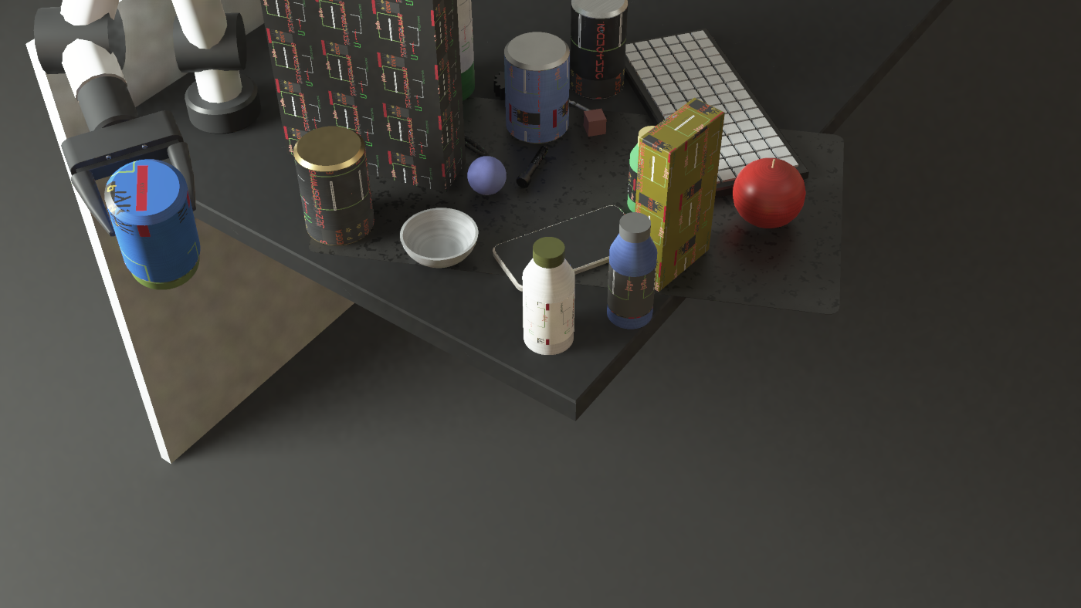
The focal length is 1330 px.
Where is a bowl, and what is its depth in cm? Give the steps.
Pixel: (438, 237)
Opposite edges: (400, 237), (476, 237)
Size in the image = 476 - 400 = 76 px
Real size ≈ 8.1 cm
Distance = focal length · real size / size in the image = 1330 · 8.1 / 76 = 141.8 cm
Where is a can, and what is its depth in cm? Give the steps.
Pixel: (334, 185)
Opposite edges: (326, 126), (341, 245)
Size in the image = √((341 - 326)² + (245 - 126)²) = 120 px
Real size ≈ 12.6 cm
Distance = focal length · real size / size in the image = 1330 · 12.6 / 120 = 139.7 cm
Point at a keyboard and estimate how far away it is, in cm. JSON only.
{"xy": [714, 82], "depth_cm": 160.7}
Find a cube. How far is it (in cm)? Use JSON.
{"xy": [594, 122], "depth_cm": 154.8}
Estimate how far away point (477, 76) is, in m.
1.65
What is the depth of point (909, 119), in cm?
257.7
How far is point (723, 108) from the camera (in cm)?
157.1
